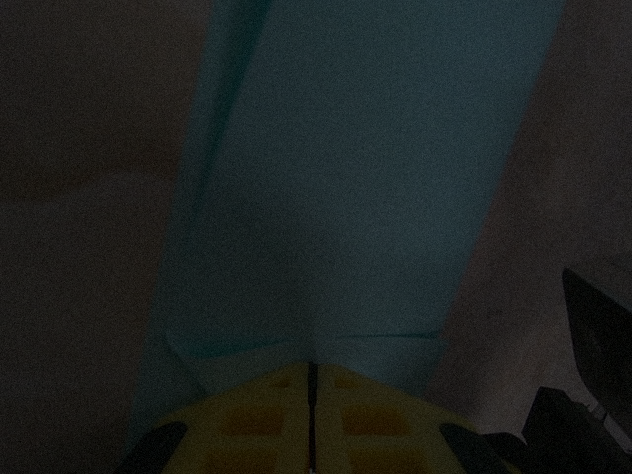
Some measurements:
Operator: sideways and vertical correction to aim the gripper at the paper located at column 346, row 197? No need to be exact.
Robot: 0.01 metres to the right, then 0.04 metres up
